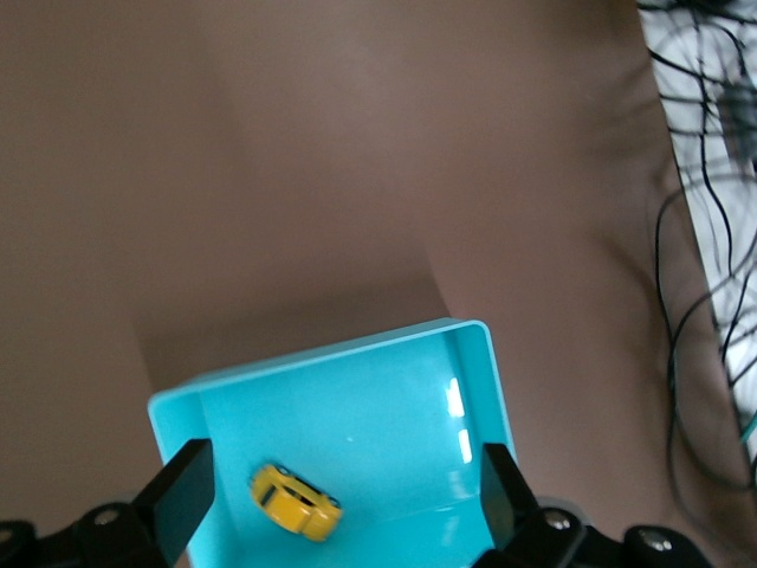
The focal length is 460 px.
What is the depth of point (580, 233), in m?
0.532
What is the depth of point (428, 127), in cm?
51.0
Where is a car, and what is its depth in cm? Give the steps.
Position in the image: (292, 503)
Endpoints: (253, 479), (334, 528)
Apparent size = √((334 − 253)² + (528 − 479)²) = 95 px
True size ≈ 10.5 cm
Depth = focal length × true size ÷ apparent size = 460 × 10.5 ÷ 95 = 50.8 cm
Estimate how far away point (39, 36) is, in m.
0.470
